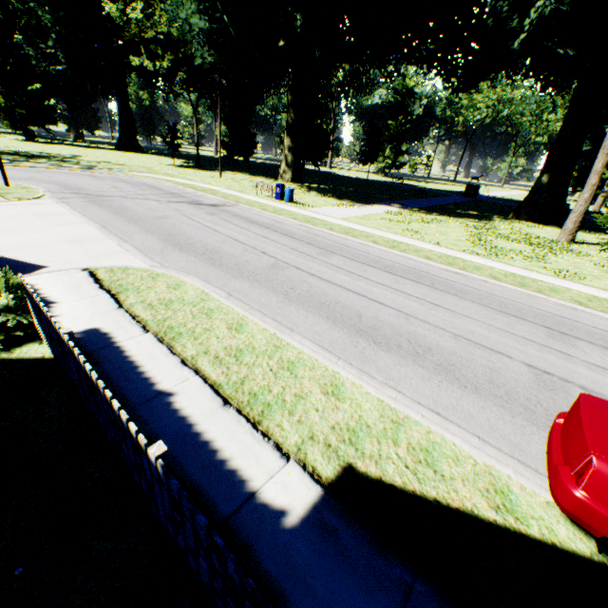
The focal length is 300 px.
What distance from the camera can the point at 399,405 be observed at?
5152mm

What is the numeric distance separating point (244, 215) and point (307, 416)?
49.4ft

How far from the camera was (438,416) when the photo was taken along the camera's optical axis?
5.18 m

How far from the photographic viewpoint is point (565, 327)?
884cm

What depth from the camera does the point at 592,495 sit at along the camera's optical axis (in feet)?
10.5

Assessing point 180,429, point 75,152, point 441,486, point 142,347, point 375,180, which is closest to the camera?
point 441,486

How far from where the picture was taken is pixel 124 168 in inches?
1195

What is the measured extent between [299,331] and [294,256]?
5326 millimetres

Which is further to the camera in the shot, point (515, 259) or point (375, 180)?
point (375, 180)

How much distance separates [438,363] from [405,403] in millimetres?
1677

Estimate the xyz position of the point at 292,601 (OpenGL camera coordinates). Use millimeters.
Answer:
(-109, -2725, -2781)

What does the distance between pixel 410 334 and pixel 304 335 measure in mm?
2674

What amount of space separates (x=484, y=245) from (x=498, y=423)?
1490 cm

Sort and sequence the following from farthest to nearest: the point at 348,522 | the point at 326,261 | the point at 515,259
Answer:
1. the point at 515,259
2. the point at 326,261
3. the point at 348,522

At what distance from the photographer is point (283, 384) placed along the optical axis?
17.4 ft

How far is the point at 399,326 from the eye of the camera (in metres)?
7.81

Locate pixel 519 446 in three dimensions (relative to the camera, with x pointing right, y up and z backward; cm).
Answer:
(340, -224, -480)

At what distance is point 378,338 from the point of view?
283 inches

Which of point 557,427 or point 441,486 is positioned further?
point 557,427

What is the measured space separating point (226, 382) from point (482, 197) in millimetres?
55474

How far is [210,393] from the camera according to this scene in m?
4.93

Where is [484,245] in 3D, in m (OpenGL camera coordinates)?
(10.26, 3.31, -17.23)
